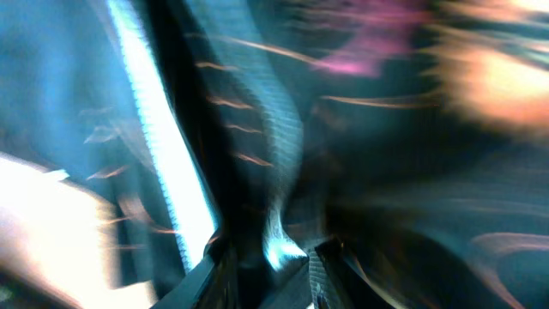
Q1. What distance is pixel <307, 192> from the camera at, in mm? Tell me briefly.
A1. In this image, the depth of pixel <307, 192> is roughly 120 millimetres.

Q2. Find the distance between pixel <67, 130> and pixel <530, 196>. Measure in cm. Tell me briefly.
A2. The 3D distance between pixel <67, 130> and pixel <530, 196> comes to 23.2 centimetres.

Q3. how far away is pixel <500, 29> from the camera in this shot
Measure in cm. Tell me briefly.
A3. Pixel <500, 29> sits 7.4 centimetres from the camera.

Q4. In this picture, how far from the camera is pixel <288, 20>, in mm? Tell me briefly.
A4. The depth of pixel <288, 20> is 95 millimetres.

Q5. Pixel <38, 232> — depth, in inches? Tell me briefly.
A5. Along the camera's viewing axis, pixel <38, 232> is 9.8 inches out.

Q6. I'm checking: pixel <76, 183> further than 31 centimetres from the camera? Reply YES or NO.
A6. NO

